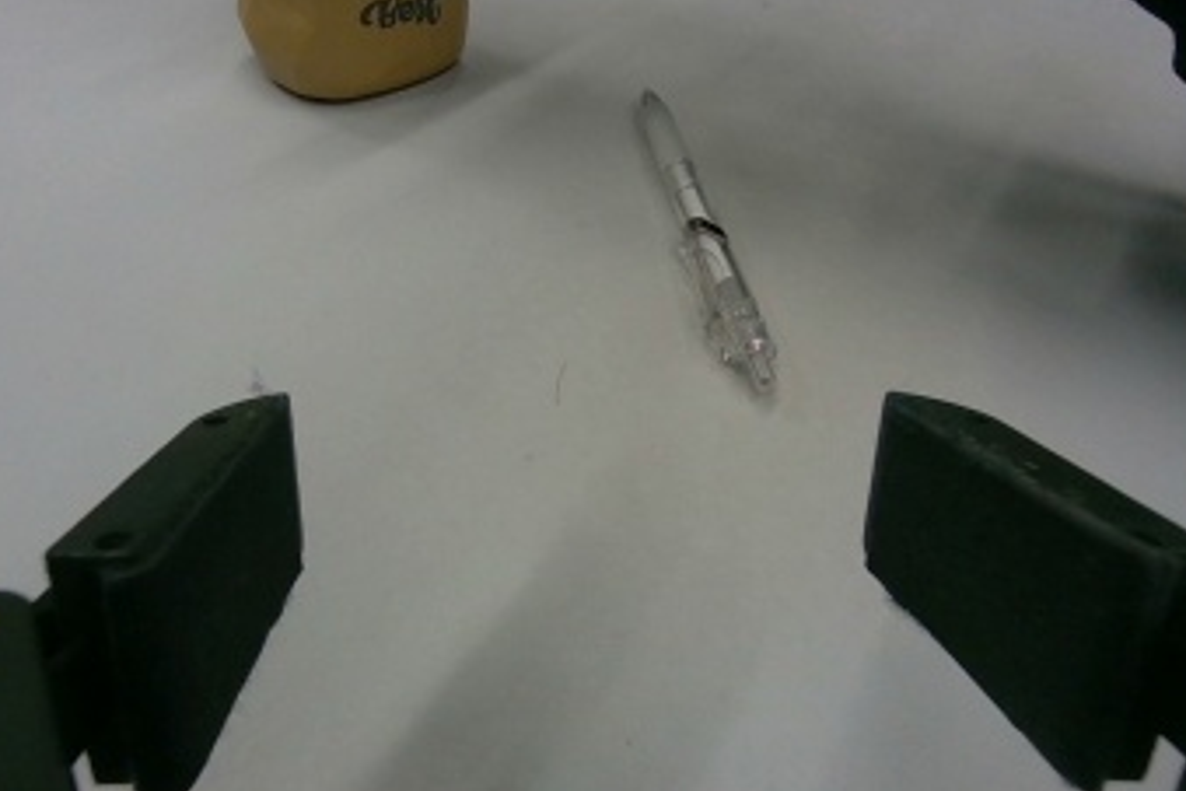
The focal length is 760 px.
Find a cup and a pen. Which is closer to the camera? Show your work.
Cup: pixel (355, 26), depth ≈ 25.9 cm
Pen: pixel (704, 243), depth ≈ 22.9 cm
Depths: 22.9 < 25.9
Closer to the camera: pen
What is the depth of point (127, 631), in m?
0.064
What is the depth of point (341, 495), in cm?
17.1
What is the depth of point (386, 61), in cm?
27.3
